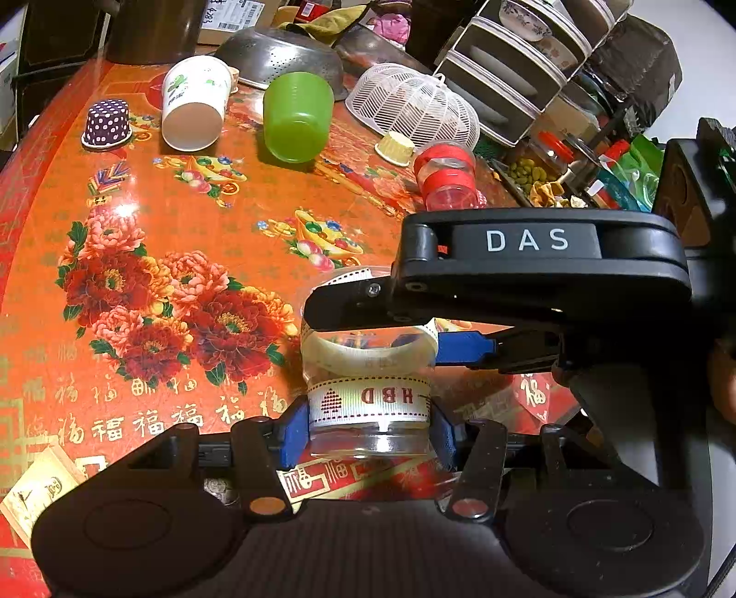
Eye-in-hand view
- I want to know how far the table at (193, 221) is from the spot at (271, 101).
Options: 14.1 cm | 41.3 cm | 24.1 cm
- 14.1 cm
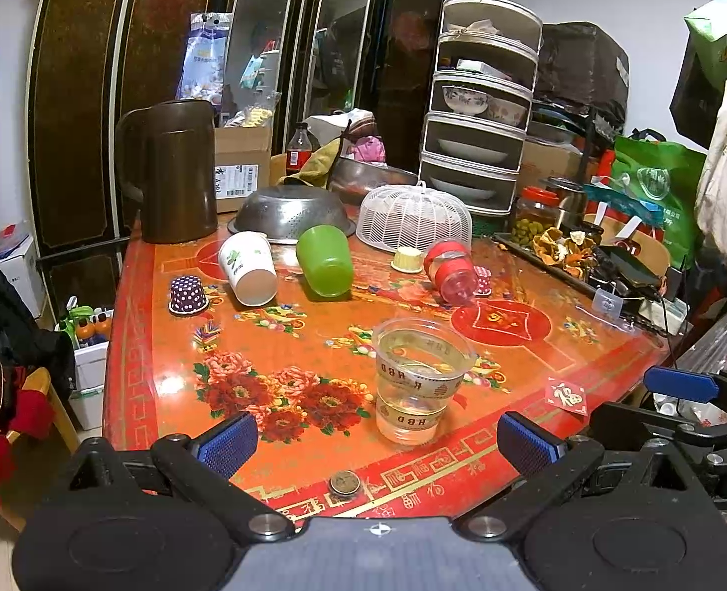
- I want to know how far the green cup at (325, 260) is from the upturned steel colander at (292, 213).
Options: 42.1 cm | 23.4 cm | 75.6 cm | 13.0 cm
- 23.4 cm
